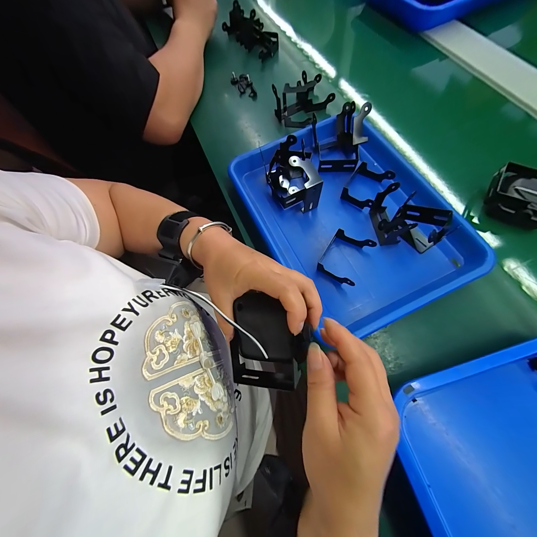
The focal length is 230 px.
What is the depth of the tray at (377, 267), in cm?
32.1
